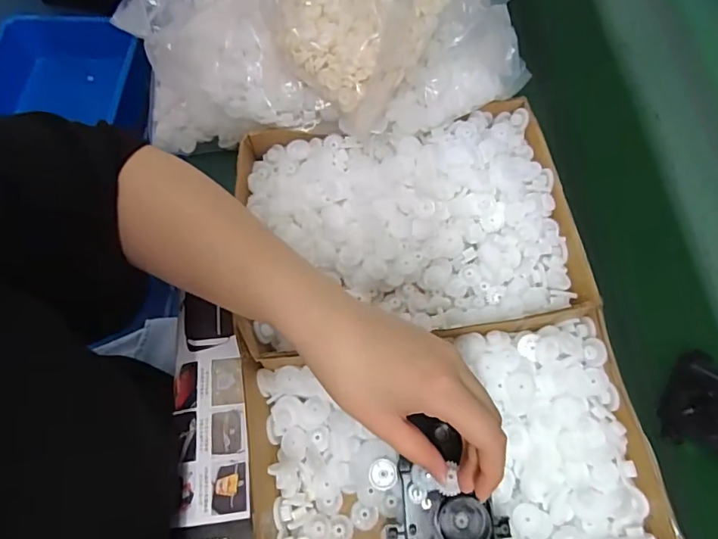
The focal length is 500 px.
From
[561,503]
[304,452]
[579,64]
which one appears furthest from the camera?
[579,64]

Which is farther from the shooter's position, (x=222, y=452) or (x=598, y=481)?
(x=222, y=452)

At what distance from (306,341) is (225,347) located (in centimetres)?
14.2

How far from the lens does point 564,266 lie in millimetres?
400

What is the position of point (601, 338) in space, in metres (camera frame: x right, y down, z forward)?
(0.183, 0.052, 0.371)

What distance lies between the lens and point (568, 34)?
547 millimetres

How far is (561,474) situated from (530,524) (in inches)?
1.59

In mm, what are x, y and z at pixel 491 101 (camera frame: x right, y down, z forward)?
(118, -149, 440)

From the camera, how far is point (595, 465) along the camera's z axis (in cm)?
34.3

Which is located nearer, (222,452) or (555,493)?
(555,493)

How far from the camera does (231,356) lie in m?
0.414

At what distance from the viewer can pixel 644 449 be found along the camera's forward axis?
1.100ft

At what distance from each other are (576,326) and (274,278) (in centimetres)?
23.6

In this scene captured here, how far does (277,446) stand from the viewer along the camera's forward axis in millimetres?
379

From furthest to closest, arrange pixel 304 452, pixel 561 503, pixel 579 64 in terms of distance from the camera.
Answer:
pixel 579 64 → pixel 304 452 → pixel 561 503

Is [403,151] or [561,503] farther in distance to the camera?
[403,151]

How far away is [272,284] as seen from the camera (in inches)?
13.16

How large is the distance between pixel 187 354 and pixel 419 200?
0.228 meters

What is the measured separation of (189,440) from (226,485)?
0.044 metres

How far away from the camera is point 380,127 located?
0.430 m

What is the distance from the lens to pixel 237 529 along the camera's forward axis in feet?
1.198

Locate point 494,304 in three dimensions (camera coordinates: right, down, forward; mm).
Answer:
(111, 29, 405)

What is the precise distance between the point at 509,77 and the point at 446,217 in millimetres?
134
